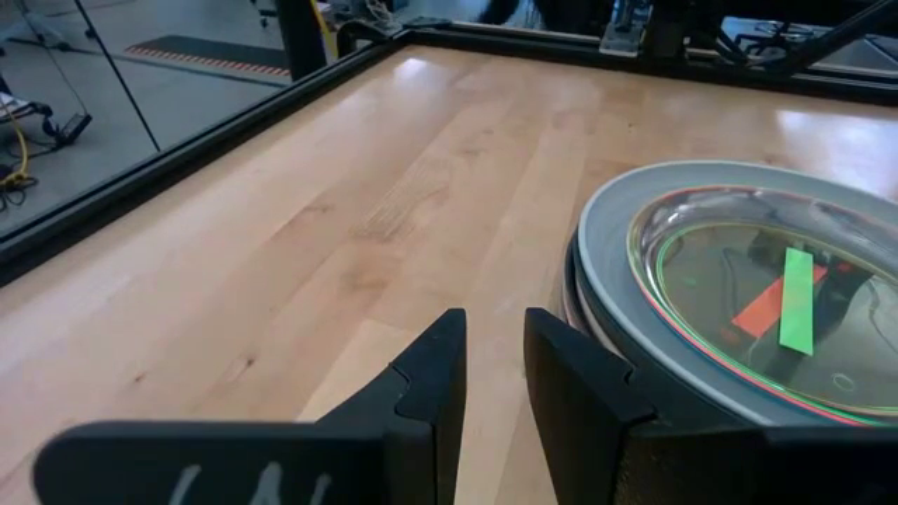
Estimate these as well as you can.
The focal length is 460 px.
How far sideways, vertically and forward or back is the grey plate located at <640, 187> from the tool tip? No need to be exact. right by 99 mm, up by 4 mm, forward by 166 mm
